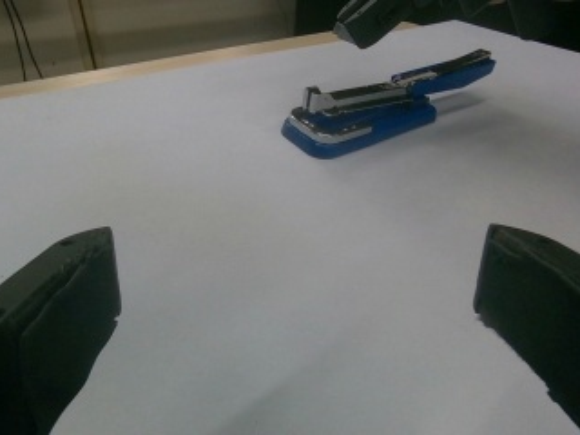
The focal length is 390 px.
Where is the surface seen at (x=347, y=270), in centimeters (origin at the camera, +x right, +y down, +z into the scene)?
(2.9, 2.8, 20.8)

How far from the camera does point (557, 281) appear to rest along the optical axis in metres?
0.075

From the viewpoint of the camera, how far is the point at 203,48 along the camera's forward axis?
1.578 meters

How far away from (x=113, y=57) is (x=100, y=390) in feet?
4.901

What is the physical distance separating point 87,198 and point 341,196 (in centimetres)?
16.0

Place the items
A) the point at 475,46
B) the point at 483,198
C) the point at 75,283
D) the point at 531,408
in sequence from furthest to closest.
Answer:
the point at 475,46, the point at 483,198, the point at 531,408, the point at 75,283

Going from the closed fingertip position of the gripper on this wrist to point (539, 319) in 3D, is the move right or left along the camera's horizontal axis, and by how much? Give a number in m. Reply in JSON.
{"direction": "right", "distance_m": 0.048}

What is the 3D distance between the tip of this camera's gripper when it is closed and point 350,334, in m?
0.083

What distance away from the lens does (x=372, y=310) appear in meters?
0.190

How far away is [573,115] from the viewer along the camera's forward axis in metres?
0.381

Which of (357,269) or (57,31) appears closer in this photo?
(357,269)

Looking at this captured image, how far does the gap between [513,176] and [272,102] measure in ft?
0.661

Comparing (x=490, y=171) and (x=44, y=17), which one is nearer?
(x=490, y=171)

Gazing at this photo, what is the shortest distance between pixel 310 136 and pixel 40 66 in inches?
52.33

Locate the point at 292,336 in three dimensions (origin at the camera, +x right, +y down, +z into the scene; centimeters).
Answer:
(0.1, 5.3, 17.5)

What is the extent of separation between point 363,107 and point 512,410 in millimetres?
219

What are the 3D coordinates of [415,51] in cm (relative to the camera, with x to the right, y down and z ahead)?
(15.3, -20.4, 49.5)

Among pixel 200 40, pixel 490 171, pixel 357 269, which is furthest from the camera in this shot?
pixel 200 40

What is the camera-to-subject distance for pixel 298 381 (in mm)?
160

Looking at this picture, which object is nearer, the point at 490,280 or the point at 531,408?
the point at 490,280

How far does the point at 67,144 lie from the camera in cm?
27.9

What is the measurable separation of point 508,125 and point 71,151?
357 millimetres

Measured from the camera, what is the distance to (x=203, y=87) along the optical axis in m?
0.374

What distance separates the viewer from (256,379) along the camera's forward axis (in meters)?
0.158

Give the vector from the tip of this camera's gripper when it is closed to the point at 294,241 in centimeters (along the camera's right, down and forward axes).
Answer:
(0.2, 0.6, 10.7)

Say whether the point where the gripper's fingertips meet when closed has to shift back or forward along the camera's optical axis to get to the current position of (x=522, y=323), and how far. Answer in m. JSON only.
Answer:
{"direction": "back", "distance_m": 0.030}

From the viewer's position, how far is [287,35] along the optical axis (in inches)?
71.39
